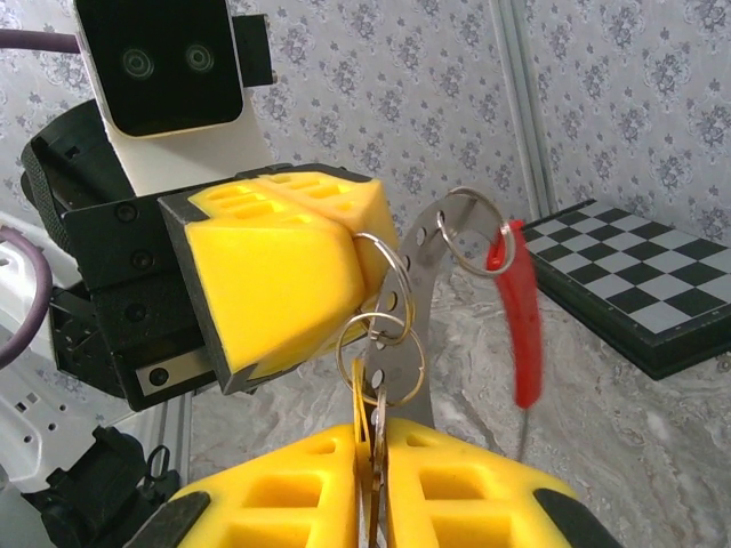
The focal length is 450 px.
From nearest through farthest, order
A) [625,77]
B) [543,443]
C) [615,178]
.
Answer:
[543,443] → [625,77] → [615,178]

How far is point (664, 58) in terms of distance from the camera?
1.809ft

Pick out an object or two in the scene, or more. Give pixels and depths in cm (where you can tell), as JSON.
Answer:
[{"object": "keyring", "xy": [517, 303]}, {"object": "keys", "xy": [359, 397], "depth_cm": 8.9}]

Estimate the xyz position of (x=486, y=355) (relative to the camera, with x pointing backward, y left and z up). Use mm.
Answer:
(-559, -149, -102)

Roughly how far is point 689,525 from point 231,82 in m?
0.411

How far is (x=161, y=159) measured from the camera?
5.92 inches

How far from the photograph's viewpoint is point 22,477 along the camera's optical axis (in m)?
0.366

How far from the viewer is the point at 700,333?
427mm

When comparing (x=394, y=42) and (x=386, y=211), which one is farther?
(x=394, y=42)

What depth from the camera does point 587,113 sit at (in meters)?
0.695

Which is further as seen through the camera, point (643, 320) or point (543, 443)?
point (643, 320)

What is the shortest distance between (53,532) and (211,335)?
419 mm

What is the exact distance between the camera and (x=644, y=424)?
0.402 metres

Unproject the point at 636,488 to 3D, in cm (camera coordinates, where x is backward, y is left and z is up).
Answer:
(-35.5, -21.7, -17.2)

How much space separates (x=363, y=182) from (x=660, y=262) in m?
0.550

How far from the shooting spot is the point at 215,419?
0.634 meters

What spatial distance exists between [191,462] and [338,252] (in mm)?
586

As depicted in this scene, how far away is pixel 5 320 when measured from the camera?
10.10 inches
